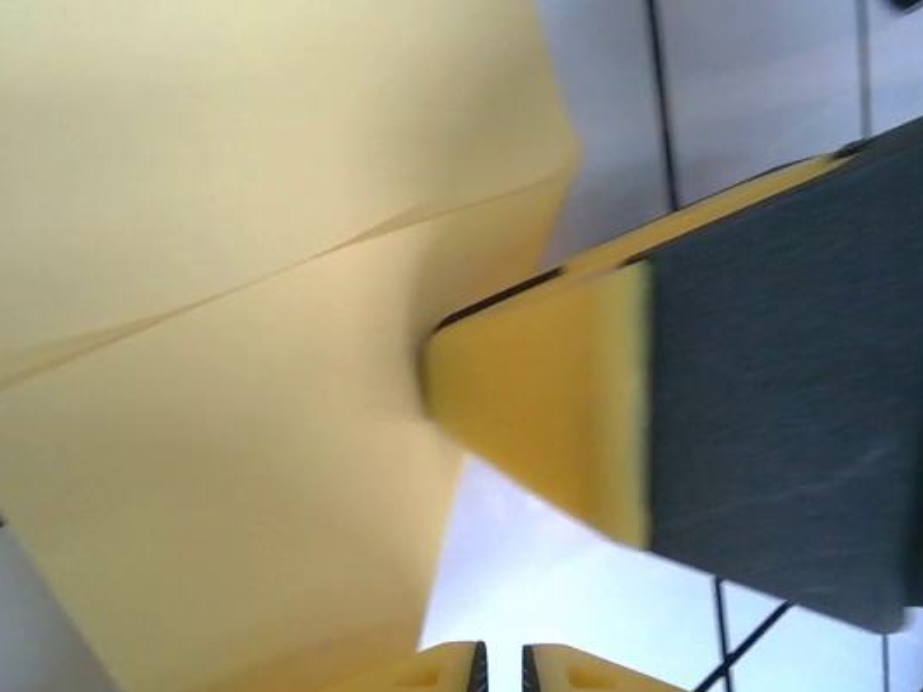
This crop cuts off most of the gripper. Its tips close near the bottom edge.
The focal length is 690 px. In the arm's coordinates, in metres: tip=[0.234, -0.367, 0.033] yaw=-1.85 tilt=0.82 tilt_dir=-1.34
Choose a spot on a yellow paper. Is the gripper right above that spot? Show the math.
Yellow paper: at (152, 156)
Spot straight below the gripper: (406, 625)
Gap right in the image ≈ -0.036 m
Gap up in the image ≈ 0.067 m
Image right, in the arm's axes = (cos(yaw), sin(yaw)) = (cos(-1.85), sin(-1.85)) = (-0.276, -0.961)
Image up, in the arm's axes = (-sin(yaw), cos(yaw)) = (0.961, -0.276)
Move = gap right × image right + gap up × image up = -0.036 × (-0.276, -0.961) + 0.067 × (0.961, -0.276) = (0.074, 0.016) m
New position = tip + move = (0.234, -0.367) + (0.074, 0.016) = (0.308, -0.351) m
Distance to move = √(0.074² + 0.016²) = 0.076 m
Lined up (within 0.02 m)? 0.076 ≥ 0.02, so no
